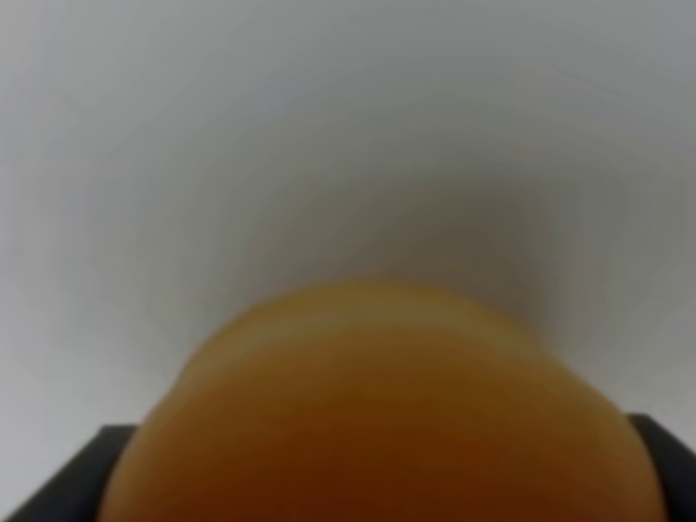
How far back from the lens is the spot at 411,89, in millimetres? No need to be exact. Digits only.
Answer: 132
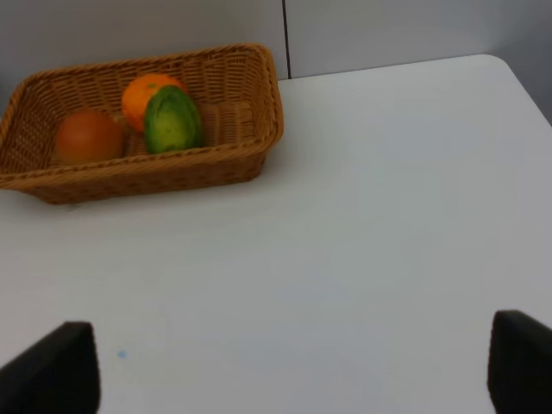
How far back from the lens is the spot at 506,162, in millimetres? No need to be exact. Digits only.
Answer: 537
